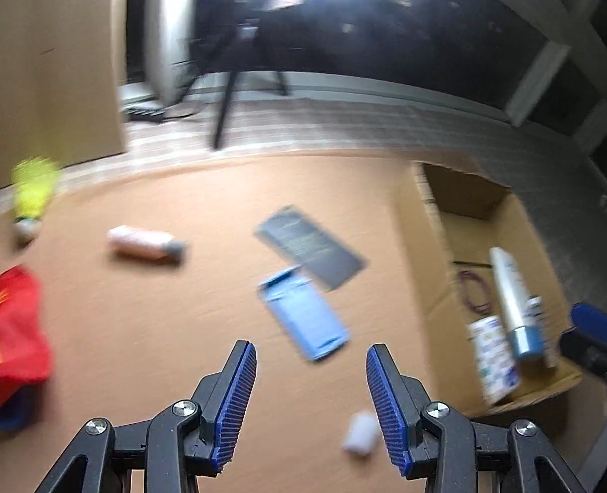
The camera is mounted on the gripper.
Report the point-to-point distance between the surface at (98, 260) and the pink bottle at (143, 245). about 2.0 in
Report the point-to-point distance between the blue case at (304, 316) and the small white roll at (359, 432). about 4.2 in
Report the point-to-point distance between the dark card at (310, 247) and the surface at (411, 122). about 14.9 in
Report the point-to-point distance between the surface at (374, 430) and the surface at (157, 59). about 20.5 in
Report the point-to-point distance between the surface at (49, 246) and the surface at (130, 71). about 12.6 in
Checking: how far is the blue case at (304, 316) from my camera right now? about 10.2 in
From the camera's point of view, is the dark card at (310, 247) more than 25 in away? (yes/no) no
